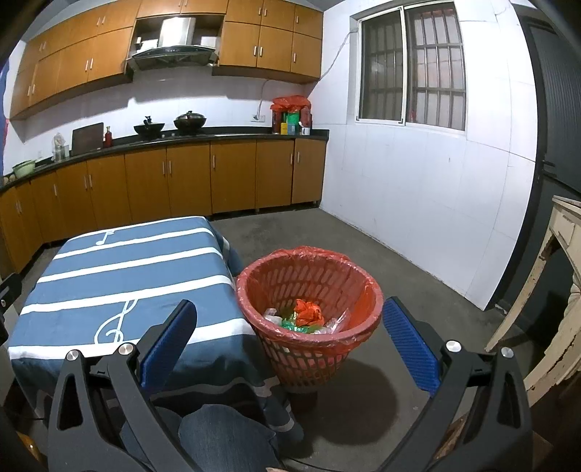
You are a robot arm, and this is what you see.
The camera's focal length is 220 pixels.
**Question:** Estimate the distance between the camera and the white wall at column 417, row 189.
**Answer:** Approx. 133 cm.

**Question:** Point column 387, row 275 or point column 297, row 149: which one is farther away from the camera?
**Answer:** Point column 297, row 149.

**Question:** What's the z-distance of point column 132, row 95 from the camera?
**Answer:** Approx. 148 cm.

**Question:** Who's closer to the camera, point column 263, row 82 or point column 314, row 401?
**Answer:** Point column 314, row 401.

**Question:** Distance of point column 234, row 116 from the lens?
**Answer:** Approx. 210 cm.

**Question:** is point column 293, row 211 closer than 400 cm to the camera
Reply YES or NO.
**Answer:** YES.

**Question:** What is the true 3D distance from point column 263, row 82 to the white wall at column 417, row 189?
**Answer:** Approx. 197 cm.

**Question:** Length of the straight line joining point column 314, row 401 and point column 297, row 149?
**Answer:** Approx. 199 cm.

